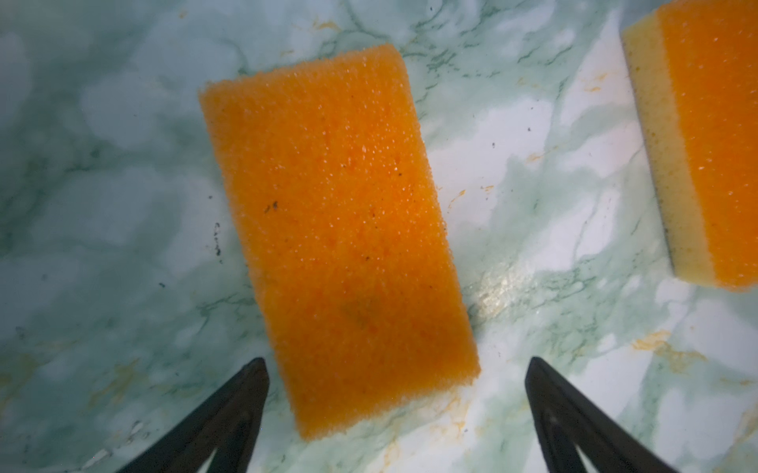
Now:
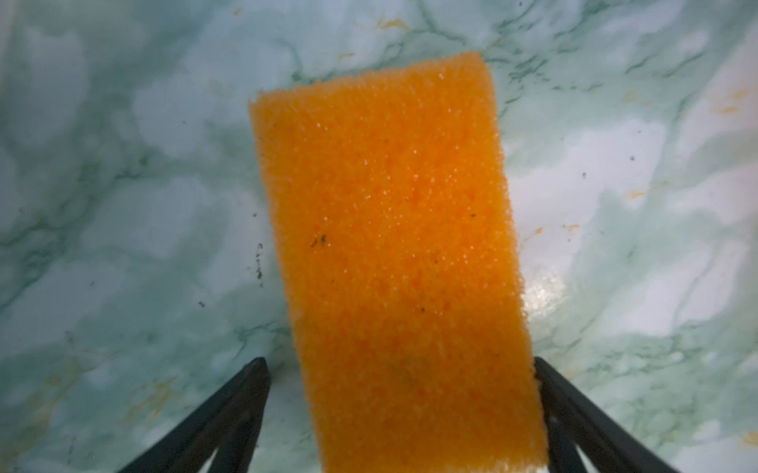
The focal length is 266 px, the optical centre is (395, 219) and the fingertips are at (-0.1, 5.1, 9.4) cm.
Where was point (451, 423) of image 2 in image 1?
[399, 350]
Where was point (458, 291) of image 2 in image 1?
[394, 237]
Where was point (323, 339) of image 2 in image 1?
[282, 291]
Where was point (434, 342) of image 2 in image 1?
[378, 283]
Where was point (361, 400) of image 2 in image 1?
[320, 341]
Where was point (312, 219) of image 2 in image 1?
[264, 189]
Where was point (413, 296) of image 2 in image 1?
[358, 246]
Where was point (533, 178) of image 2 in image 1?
[454, 149]
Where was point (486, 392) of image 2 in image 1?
[425, 319]
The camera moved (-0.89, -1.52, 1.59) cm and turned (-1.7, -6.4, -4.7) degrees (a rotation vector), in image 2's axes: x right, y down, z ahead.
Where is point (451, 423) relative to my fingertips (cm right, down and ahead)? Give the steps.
Same point in image 1: (399, 350)
Lens distortion: small
With the camera's turn undone = (399, 350) rotated by (1.7, 6.4, 4.7) degrees = (418, 342)
Disparity in y = 342 - 423 = -81 px
Pixels from centre = 342 - 219 = 123 px
Depth = (focal length * move down - pixels from centre * move ahead) / disparity = (266 * (-1.52) - 123 * 1.59) / (-81) = (-404.32 - 195.57) / (-81) = -599.89 / (-81) = 7.4 cm
Right of the camera ≈ 1.5 cm
Down from the camera ≈ 5.4 cm
From the fingertips = (right, down, depth) - fingertips = (1.5, 5.4, 7.4) - (-0.1, 5.1, 9.4) = (1.6, 0.3, -2.0) cm
Between the fingers? yes
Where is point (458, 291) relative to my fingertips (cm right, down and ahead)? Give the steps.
Same point in image 1: (394, 237)
Lens distortion: small
With the camera's turn undone = (394, 237) rotated by (1.7, 6.4, 4.7) degrees = (423, 230)
Disparity in y = 230 - 291 = -61 px
Pixels from centre = 230 - 219 = 11 px
Depth = (focal length * move down - pixels from centre * move ahead) / disparity = (266 * (-1.52) - 11 * 1.59) / (-61) = (-404.32 - 17.49) / (-61) = -421.81 / (-61) = 6.9 cm
Right of the camera = (x - centre x) * depth / focal length = (458 - 395) * 6.9 / 266 = 1.6 cm
Down from the camera = (y - centre y) * depth / focal length = (291 - 219) * 6.9 / 266 = 1.9 cm
From the fingertips = (right, down, depth) - fingertips = (1.6, 1.9, 6.9) - (-0.1, 5.1, 9.4) = (1.7, -3.2, -2.5) cm
Between the fingers? no
